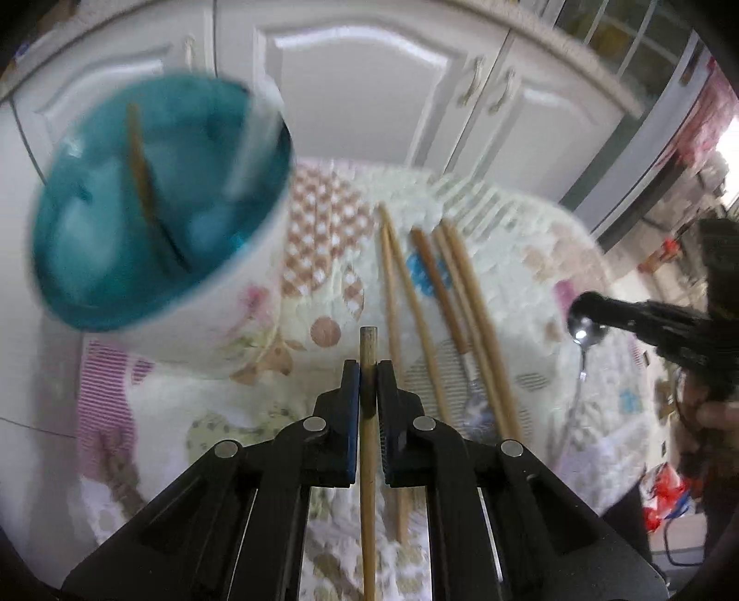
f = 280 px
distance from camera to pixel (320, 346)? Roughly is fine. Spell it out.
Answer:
One hundred eighty-two millimetres.
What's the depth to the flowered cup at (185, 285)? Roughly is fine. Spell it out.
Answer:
Sixty-five millimetres.
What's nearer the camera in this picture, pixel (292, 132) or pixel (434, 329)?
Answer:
Pixel (434, 329).
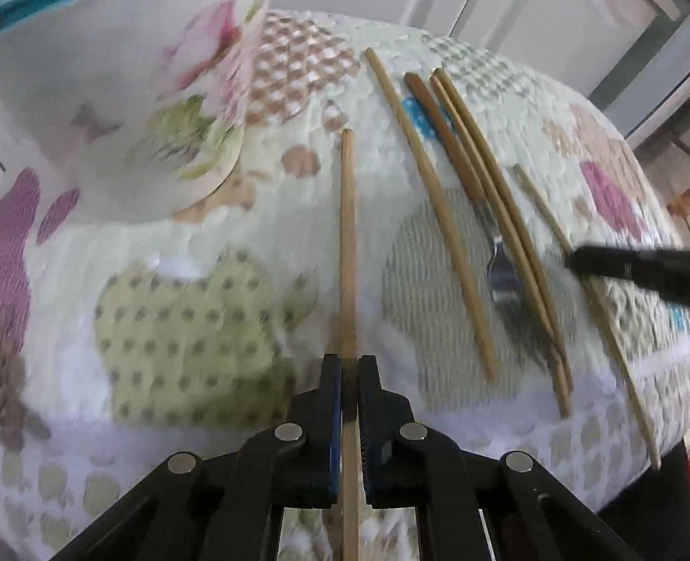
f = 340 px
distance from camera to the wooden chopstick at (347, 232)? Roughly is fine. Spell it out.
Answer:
One hundred fifty-five millimetres.
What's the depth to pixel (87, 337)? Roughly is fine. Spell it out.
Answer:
One hundred twelve millimetres.
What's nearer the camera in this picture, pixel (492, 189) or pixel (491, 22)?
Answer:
Pixel (492, 189).
